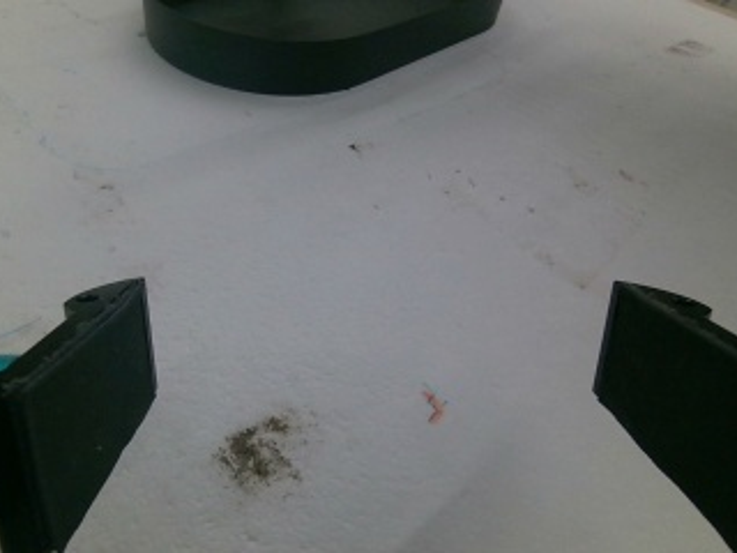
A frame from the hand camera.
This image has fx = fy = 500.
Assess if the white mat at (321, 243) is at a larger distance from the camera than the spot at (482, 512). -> yes
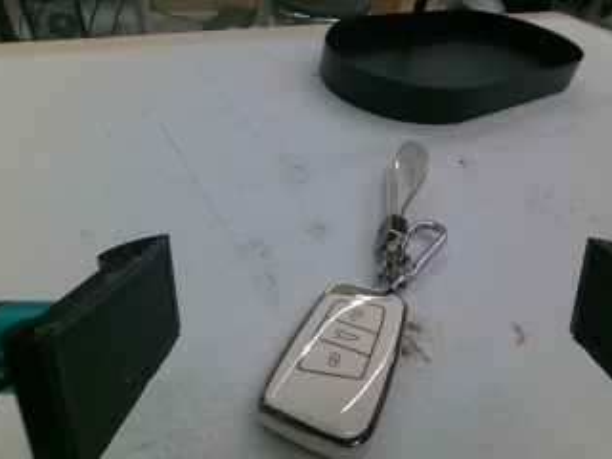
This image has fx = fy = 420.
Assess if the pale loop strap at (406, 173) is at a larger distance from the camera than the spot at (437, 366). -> yes
